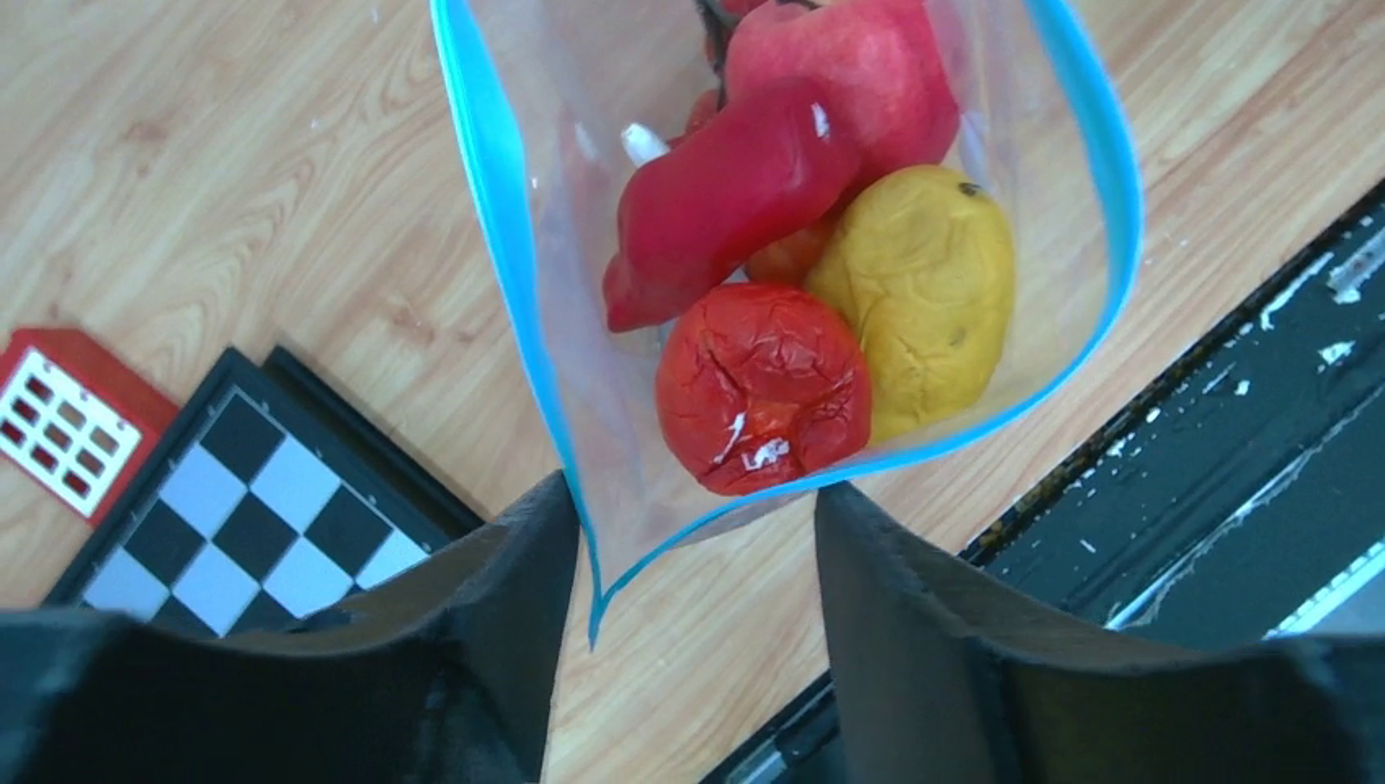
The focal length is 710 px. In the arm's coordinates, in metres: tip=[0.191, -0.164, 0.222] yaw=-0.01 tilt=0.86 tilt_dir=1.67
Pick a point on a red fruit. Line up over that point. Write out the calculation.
Red fruit: at (761, 376)
Where the gripper would land: (714, 461)
Error right in the image ≈ 0.012 m
Error up in the image ≈ 0.022 m
Image right, in the arm's axes = (cos(yaw), sin(yaw)) = (cos(-0.01), sin(-0.01)) = (1.000, -0.010)
Image up, in the arm's axes = (-sin(yaw), cos(yaw)) = (0.010, 1.000)
Move = error right × image right + error up × image up = 0.012 × (1.000, -0.010) + 0.022 × (0.010, 1.000) = (0.012, 0.022) m
Goal = tip + move = (0.191, -0.164) + (0.012, 0.022) = (0.203, -0.142) m
Distance to move = √(0.012² + 0.022²) = 0.025 m
Lined up before moving (within 0.02 m)? 0.025 ≥ 0.02, so no
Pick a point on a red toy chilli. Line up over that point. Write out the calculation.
Red toy chilli: at (757, 172)
Where the gripper would land: (714, 461)
Error right in the image ≈ 0.009 m
Error up in the image ≈ 0.074 m
Image right, in the arm's axes = (cos(yaw), sin(yaw)) = (cos(-0.01), sin(-0.01)) = (1.000, -0.010)
Image up, in the arm's axes = (-sin(yaw), cos(yaw)) = (0.010, 1.000)
Move = error right × image right + error up × image up = 0.009 × (1.000, -0.010) + 0.074 × (0.010, 1.000) = (0.010, 0.074) m
Goal = tip + move = (0.191, -0.164) + (0.010, 0.074) = (0.201, -0.090) m
Distance to move = √(0.010² + 0.074²) = 0.075 m
Lined up before moving (within 0.02 m)? 0.075 ≥ 0.02, so no
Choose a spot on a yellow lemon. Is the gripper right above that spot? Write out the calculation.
Yellow lemon: at (910, 273)
Where the gripper would land: (714, 461)
Error right in the image ≈ 0.050 m
Error up in the image ≈ 0.048 m
Image right, in the arm's axes = (cos(yaw), sin(yaw)) = (cos(-0.01), sin(-0.01)) = (1.000, -0.010)
Image up, in the arm's axes = (-sin(yaw), cos(yaw)) = (0.010, 1.000)
Move = error right × image right + error up × image up = 0.050 × (1.000, -0.010) + 0.048 × (0.010, 1.000) = (0.050, 0.048) m
Goal = tip + move = (0.191, -0.164) + (0.050, 0.048) = (0.241, -0.116) m
Distance to move = √(0.050² + 0.048²) = 0.069 m
Lined up (within 0.02 m)? 0.069 ≥ 0.02, so no
